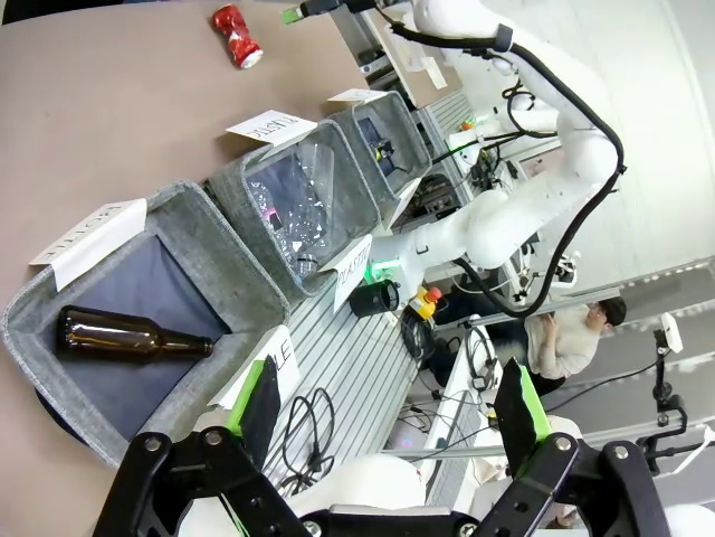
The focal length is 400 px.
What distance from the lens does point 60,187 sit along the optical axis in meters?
0.351

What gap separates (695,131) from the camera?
229.9 centimetres

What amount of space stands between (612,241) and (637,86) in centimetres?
141.1

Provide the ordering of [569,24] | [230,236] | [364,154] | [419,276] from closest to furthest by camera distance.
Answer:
[230,236] < [364,154] < [419,276] < [569,24]

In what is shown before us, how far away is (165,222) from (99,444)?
0.291 meters

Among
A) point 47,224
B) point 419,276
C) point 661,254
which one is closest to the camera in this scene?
point 47,224

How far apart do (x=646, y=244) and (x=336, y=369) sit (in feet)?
11.301

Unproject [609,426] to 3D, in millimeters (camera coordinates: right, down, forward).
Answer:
(1826, 1036, 2525)

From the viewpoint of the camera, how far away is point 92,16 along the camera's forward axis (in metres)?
0.382

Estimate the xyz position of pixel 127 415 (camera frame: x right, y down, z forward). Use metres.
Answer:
(-0.273, 0.146, 0.392)

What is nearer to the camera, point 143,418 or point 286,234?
point 143,418

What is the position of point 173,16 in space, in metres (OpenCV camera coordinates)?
(-0.330, -0.467, 0.526)

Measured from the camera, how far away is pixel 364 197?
0.753 m

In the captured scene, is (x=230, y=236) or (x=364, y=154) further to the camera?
(x=364, y=154)

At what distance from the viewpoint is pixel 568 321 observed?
2.352 metres

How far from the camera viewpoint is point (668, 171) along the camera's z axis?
2.610 meters

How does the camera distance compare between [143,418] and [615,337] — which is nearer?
[143,418]

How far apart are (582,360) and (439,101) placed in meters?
1.808

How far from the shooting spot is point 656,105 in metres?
2.354

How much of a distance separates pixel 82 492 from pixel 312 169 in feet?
1.997

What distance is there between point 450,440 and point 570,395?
7.860 ft

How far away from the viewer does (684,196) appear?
8.708ft

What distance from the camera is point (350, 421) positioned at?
920 millimetres
